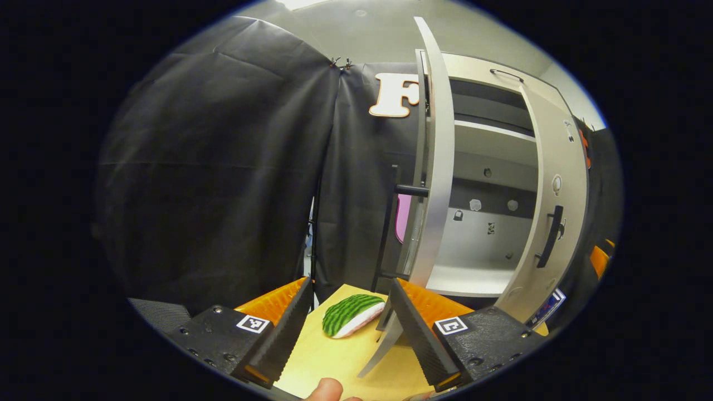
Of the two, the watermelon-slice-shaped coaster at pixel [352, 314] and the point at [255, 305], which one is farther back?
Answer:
The watermelon-slice-shaped coaster at pixel [352, 314]
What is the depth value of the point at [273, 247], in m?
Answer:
0.603 m
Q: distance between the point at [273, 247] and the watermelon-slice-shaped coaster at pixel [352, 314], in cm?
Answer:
39.6 cm
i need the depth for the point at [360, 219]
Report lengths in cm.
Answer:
76.7 cm
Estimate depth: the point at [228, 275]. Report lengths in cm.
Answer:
40.6 cm
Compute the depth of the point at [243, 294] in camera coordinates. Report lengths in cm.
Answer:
44.7 cm
